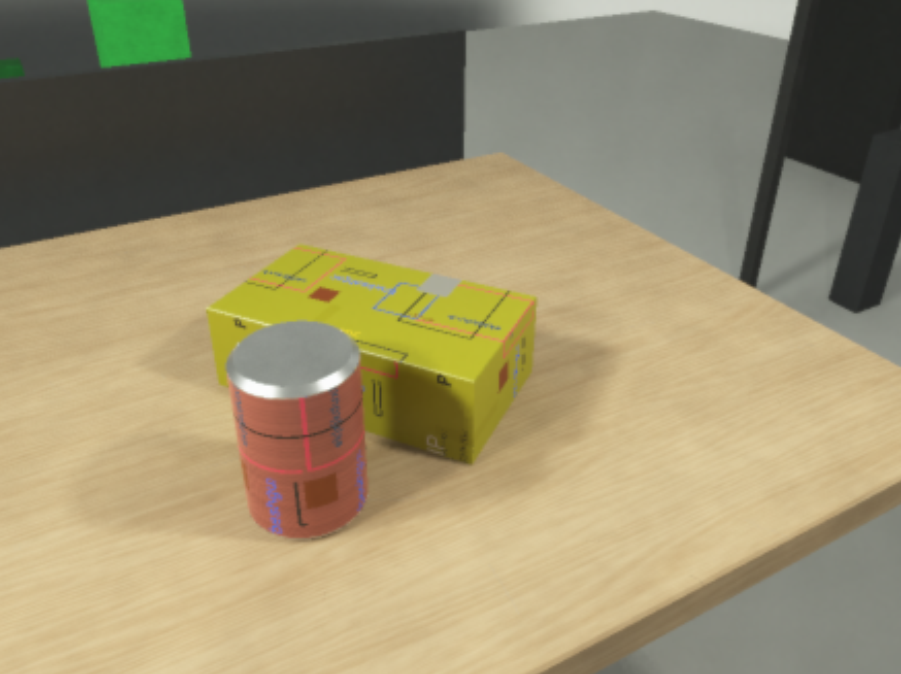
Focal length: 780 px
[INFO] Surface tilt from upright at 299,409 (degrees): 0 deg
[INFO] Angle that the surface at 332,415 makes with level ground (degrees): 90 deg
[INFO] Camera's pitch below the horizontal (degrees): 33 deg
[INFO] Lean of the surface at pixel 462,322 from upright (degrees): 90 deg
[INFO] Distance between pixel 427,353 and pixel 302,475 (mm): 120 millimeters
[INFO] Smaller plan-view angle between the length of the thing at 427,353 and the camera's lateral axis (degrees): 25 deg
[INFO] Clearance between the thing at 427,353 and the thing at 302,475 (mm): 34 millimeters
